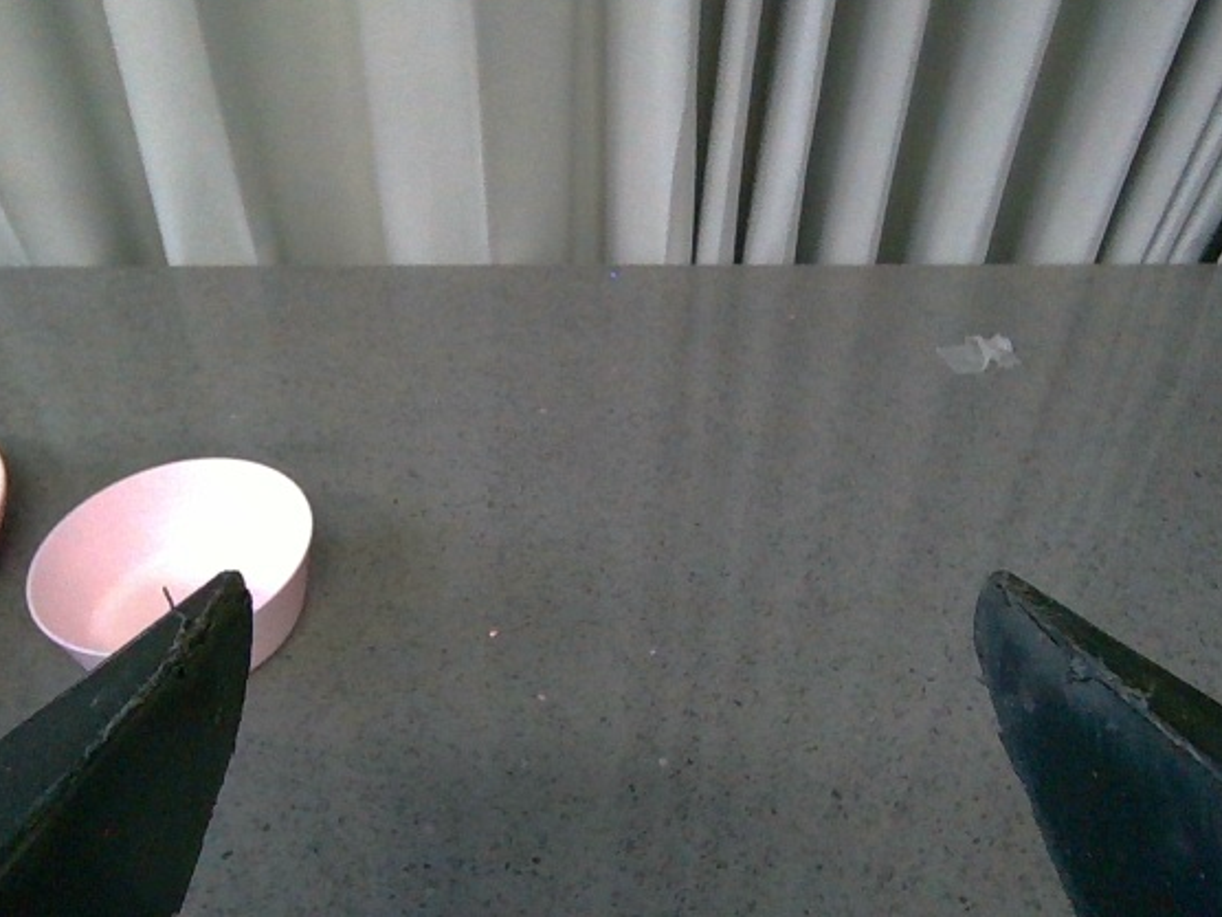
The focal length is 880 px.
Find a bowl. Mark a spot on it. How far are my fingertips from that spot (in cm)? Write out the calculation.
Where the fingertips would meet: at (610, 596), depth: about 10.0 cm
Bowl: at (157, 533), depth: about 42.1 cm
Ahead = object depth - fingertip depth = 42.1 - 10.0 = 32.1 cm
Right of the fingertips: about -19.3 cm
Down from the fingertips: about 4.2 cm
Distance = sqrt(ahead^2 + right^2 + down^2) = sqrt(32.1^2 + (-19.3)^2 + 4.2^2) = 37.7 cm
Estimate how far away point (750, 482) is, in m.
0.482
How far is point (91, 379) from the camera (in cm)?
57.5
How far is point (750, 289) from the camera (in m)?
0.681
